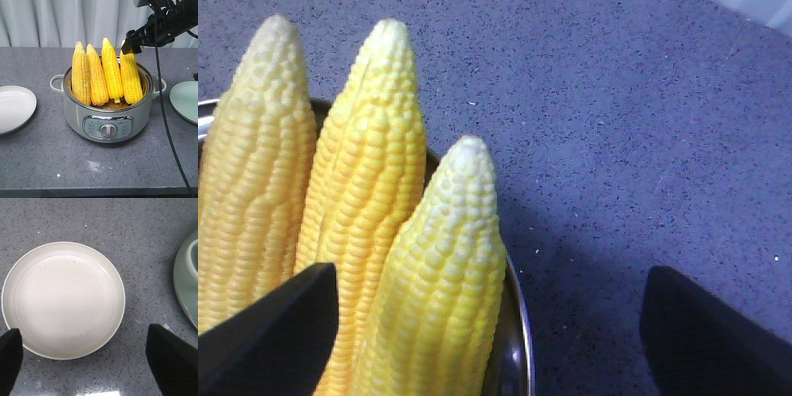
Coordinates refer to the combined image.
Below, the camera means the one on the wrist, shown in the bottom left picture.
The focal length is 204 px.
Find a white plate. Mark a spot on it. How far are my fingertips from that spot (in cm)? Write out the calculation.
Where the fingertips would meet: pixel (84, 339), depth ~ 12.0 cm
White plate: pixel (63, 301), depth ~ 34.8 cm
Forward = object depth - fingertip depth = 34.8 - 12.0 = 22.8 cm
Right of the fingertips ~ -3.5 cm
Down from the fingertips ~ -0.8 cm
Total distance = sqrt(forward**2 + right**2 + down**2) = sqrt(22.8**2 + (-3.5)**2 + (-0.8)**2) = 23.1 cm
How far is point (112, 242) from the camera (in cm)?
40.8
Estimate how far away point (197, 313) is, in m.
0.309
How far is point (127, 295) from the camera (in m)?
0.370
